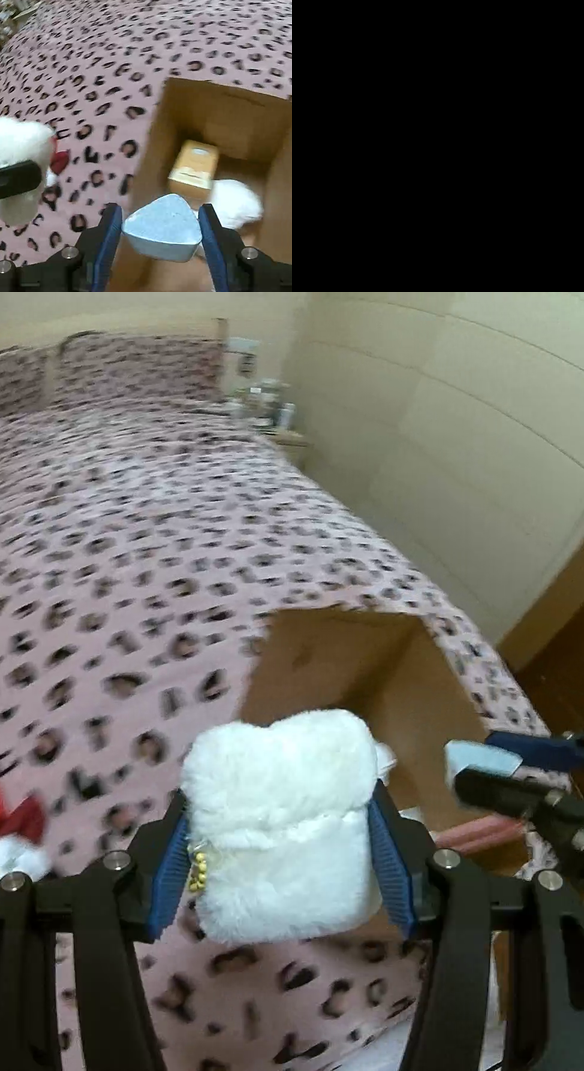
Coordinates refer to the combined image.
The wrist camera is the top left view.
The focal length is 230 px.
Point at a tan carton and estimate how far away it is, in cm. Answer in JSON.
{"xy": [195, 170], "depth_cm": 27.8}
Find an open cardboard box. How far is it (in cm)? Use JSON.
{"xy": [283, 129], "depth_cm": 22.9}
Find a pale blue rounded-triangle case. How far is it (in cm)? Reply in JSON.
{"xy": [161, 233], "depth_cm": 10.9}
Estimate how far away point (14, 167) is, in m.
0.118
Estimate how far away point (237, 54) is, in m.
0.474
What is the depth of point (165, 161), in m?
0.276
